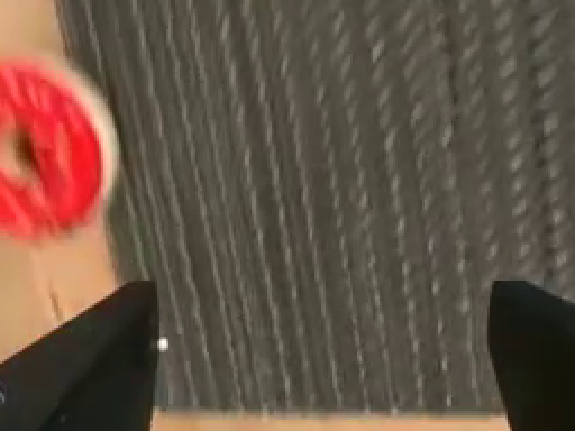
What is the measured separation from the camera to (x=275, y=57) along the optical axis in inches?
6.69

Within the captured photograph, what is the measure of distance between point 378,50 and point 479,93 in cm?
2.4

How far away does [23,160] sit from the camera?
192 millimetres

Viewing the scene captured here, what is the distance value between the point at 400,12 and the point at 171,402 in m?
0.12

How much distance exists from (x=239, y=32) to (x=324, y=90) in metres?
0.02

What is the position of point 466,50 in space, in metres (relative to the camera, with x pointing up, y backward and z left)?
(0.036, -0.158, -0.038)

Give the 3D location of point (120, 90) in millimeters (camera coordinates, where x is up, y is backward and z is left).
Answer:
(32, -184, 42)

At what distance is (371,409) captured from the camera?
0.19 m

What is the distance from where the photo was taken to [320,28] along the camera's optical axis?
165 mm

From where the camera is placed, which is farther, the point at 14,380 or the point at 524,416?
the point at 524,416

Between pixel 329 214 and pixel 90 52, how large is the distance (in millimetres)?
72

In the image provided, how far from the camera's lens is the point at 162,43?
0.18 m

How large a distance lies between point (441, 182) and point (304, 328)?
52mm

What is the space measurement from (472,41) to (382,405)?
0.305 feet

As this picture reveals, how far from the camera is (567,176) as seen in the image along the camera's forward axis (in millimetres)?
160

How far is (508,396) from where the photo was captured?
101mm

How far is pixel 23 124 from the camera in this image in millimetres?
188

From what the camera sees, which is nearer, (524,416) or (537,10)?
(524,416)

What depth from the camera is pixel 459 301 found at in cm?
17.6

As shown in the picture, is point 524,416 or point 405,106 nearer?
point 524,416

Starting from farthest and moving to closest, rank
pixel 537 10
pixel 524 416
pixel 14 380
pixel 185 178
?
pixel 185 178 > pixel 537 10 > pixel 524 416 > pixel 14 380

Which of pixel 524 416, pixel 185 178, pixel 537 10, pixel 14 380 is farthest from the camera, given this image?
pixel 185 178

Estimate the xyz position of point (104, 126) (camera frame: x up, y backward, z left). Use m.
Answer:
(0.023, -0.184, 0.046)
